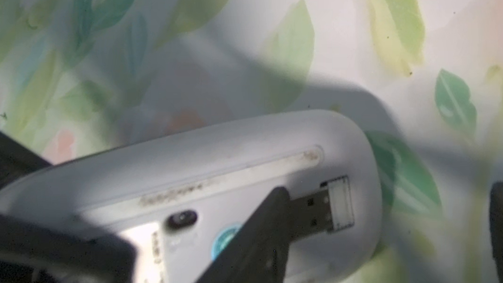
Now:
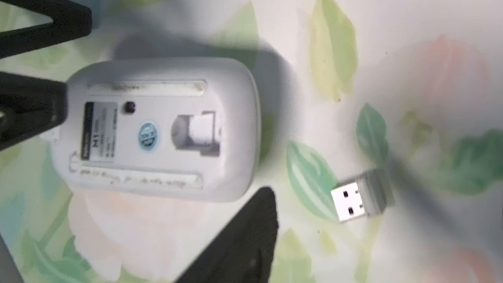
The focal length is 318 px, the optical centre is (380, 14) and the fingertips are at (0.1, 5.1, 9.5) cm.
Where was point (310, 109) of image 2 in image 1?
[380, 90]
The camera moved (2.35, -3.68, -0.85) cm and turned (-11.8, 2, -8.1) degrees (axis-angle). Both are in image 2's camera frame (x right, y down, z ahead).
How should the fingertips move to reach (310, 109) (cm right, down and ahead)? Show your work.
Match in image 1: (380, 90)
Lens distortion: small
Corrected for the turn = (380, 90) rotated by (11.8, -2, 8.1) degrees = (363, 22)
Parallax in y = 22 - 109 = -87 px
Pixels from centre = 22 - 14 = 8 px
Depth = (focal length × move down - pixels from centre × move ahead) / parallax = (318 × (-3.68) - 8 × (-0.85)) / (-87) = (-1170.24 - (-6.8)) / (-87) = -1163.44 / (-87) = 13.4 cm
Right of the camera ≈ -2.9 cm
Down from the camera ≈ 3.7 cm
From the fingertips = (right, down, depth) - fingertips = (-2.9, 3.7, 13.4) - (0.1, 5.1, 9.5) = (-3.0, -1.4, 3.9) cm
Would closing now pinch that exact spot? no
